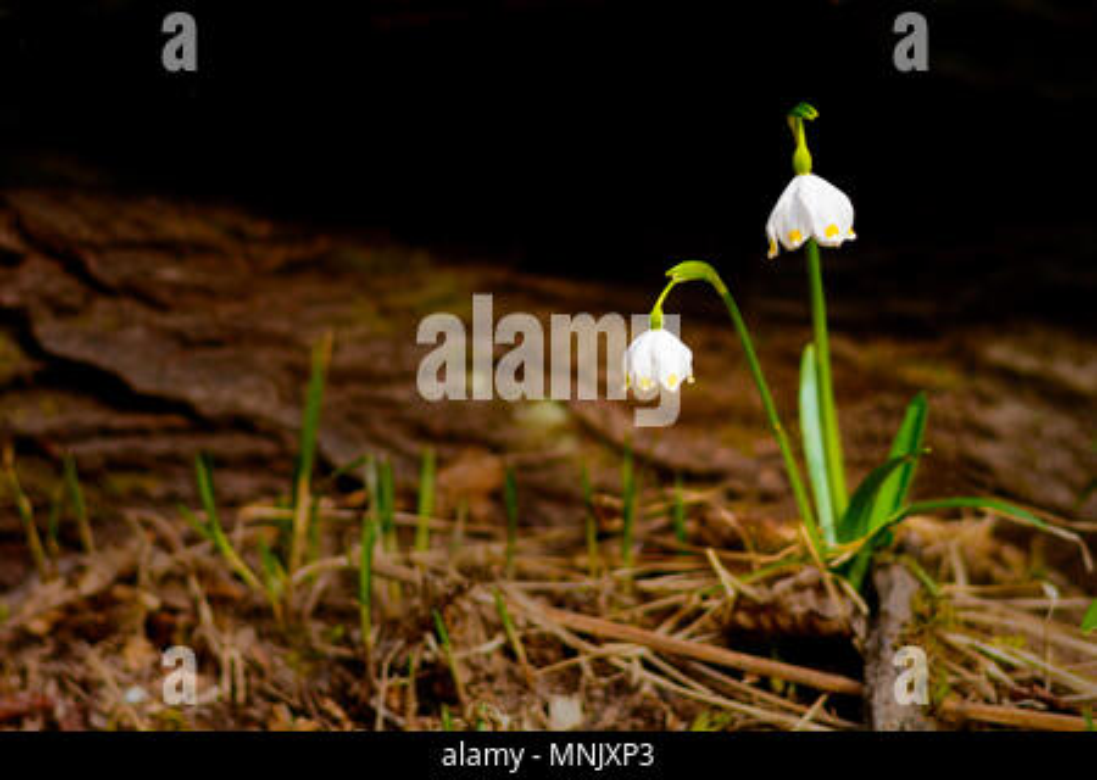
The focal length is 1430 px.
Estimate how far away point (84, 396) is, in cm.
49.0
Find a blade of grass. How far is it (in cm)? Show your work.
Pixel: (308, 452)
Opposite edges: (291, 581), (327, 332)
Size in pixels = sqrt((327 - 291)^2 + (581 - 332)^2) = 252 px
Actual size: about 8.1 cm
Distance from the camera = focal length * actual size / size in pixels = 1430 * 8.1 / 252 = 46.0 cm
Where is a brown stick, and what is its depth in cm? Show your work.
Pixel: (700, 652)
Opposite edges: (522, 605), (861, 691)
Size in pixels = sqrt((861 - 522)^2 + (691 - 605)^2) = 350 px
Actual size: about 9.4 cm
Distance from the camera = focal length * actual size / size in pixels = 1430 * 9.4 / 350 = 38.4 cm
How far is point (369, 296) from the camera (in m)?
0.536
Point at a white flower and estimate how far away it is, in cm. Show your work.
Pixel: (810, 215)
Opposite edges: (766, 227), (852, 203)
Size in pixels = sqrt((852 - 766)^2 + (227 - 203)^2) = 89 px
Actual size: about 2.2 cm
Distance from the camera = focal length * actual size / size in pixels = 1430 * 2.2 / 89 = 35.3 cm
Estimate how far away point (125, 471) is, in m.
0.482
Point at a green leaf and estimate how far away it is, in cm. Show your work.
Pixel: (815, 442)
Opposite edges: (805, 347), (830, 542)
Size in pixels = sqrt((830 - 805)^2 + (542 - 347)^2) = 197 px
Actual size: about 5.8 cm
Distance from the camera = focal length * actual size / size in pixels = 1430 * 5.8 / 197 = 42.1 cm
